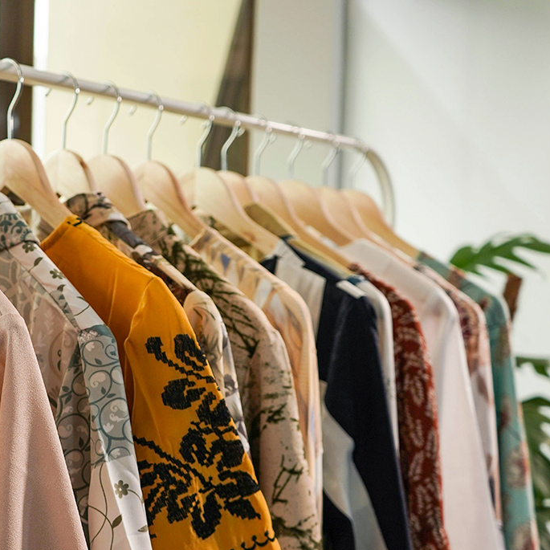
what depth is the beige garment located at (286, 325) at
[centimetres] 139.8 cm
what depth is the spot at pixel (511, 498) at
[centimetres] 162.5 cm
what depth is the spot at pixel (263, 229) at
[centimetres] 160.4 cm
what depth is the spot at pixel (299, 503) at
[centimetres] 131.5 cm
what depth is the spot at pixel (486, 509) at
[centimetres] 153.3 cm
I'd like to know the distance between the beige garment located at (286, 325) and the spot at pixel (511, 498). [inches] 18.6 in
